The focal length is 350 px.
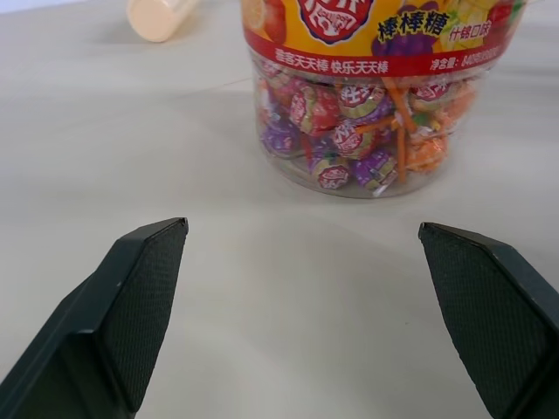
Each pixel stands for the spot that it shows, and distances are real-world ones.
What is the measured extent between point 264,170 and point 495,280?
0.514ft

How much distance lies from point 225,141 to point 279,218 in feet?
0.243

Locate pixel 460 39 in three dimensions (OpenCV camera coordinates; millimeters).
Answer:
(67, -63, 126)

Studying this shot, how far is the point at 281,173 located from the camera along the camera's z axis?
0.670 feet

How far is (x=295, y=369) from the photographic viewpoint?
122 millimetres

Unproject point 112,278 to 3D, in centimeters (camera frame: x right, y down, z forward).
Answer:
(-3.1, 1.2, 6.4)

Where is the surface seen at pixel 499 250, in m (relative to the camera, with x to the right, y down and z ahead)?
(0.047, 0.009, 0.073)

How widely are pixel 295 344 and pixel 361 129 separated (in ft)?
0.317

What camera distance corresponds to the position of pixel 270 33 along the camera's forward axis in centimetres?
14.1

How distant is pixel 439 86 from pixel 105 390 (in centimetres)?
15.1

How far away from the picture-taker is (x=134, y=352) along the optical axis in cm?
6.7

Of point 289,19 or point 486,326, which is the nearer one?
point 486,326

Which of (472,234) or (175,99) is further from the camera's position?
(175,99)

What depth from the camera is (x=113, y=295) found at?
61mm

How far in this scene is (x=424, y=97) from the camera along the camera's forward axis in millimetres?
145

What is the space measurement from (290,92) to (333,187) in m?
0.056

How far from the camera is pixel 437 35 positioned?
4.84 inches

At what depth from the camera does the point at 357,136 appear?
16.1 cm

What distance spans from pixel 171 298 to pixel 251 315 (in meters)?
0.054

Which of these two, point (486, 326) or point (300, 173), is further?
point (300, 173)

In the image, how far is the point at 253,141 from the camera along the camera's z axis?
0.744 ft

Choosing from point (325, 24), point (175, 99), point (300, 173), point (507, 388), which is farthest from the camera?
point (175, 99)

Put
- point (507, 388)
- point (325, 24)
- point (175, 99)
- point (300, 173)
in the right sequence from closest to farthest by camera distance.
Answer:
1. point (507, 388)
2. point (325, 24)
3. point (300, 173)
4. point (175, 99)
